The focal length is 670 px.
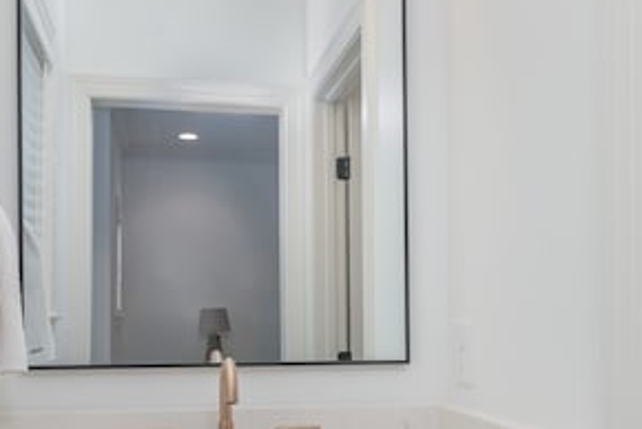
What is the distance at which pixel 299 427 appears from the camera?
4.38 feet

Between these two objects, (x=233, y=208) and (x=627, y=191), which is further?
(x=233, y=208)

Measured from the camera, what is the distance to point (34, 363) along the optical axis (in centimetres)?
130

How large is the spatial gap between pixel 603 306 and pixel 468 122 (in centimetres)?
61

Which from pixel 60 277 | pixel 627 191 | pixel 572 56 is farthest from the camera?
pixel 60 277

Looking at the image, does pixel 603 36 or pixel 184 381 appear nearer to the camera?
pixel 603 36

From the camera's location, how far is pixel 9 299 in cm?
111

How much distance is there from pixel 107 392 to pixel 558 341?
2.93 ft

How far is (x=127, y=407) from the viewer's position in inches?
53.0

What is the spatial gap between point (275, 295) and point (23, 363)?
0.55m

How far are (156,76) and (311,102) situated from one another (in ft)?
1.12

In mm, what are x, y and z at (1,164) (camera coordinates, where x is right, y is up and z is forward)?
(-664, 99, 1370)

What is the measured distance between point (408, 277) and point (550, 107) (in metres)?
0.51

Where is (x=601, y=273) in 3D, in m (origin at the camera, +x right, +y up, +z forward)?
(0.40, -0.09, 0.98)

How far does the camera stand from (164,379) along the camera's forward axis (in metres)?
1.38

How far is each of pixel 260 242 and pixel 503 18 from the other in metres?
0.65

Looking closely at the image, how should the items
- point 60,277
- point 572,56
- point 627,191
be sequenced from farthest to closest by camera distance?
point 60,277 → point 572,56 → point 627,191

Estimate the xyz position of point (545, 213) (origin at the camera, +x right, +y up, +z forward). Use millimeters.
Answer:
(372, -4, 1142)

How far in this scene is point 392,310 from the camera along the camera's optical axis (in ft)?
4.88

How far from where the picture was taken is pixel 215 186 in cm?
146

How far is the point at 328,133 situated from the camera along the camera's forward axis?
153cm

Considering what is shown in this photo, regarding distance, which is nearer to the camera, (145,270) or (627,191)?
(627,191)

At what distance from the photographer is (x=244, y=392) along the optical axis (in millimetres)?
1398
